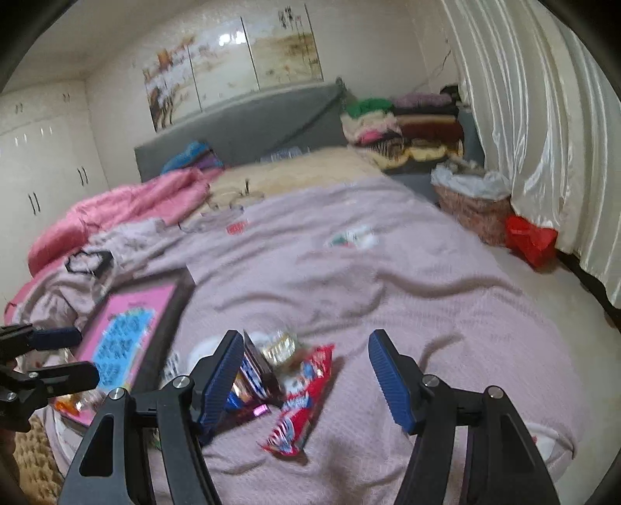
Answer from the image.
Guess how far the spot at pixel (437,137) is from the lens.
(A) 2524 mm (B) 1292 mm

(B)

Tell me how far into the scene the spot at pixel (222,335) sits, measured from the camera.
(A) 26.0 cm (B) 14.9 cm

(A)

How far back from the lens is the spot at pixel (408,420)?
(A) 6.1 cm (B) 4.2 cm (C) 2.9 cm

(A)

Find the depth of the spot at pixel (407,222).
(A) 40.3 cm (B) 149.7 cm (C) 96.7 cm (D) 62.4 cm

(A)

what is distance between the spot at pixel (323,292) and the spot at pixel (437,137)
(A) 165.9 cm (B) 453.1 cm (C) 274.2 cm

(A)

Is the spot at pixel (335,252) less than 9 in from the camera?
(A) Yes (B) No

(B)

